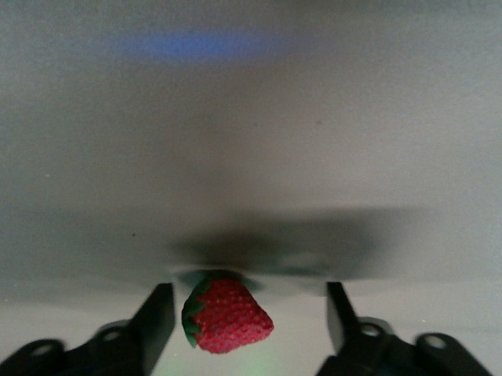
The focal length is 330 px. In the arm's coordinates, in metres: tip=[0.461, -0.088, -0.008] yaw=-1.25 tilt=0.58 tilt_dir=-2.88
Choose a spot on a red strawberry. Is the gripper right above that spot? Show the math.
Red strawberry: pixel (224, 319)
Going straight down, the gripper lands at: (250, 293)
Gap right in the picture: about -0.009 m
Gap up in the picture: about 0.015 m, ignoring height (the point only appears below the landing spot because of the viewpoint)
Picture right, in the arm's axes = (cos(yaw), sin(yaw)) = (cos(-1.25), sin(-1.25)) = (0.315, -0.949)
Picture up, in the arm's axes = (-sin(yaw), cos(yaw)) = (0.949, 0.315)
Move = gap right * picture right + gap up * picture up = -0.009 * (0.315, -0.949) + 0.015 * (0.949, 0.315) = (0.011, 0.013) m
New position = tip + move = (0.461, -0.088) + (0.011, 0.013) = (0.472, -0.075) m
Length of the move = sqrt(0.011^2 + 0.013^2) = 0.017 m
Lined up (within 0.02 m)? 0.017 < 0.02, so yes
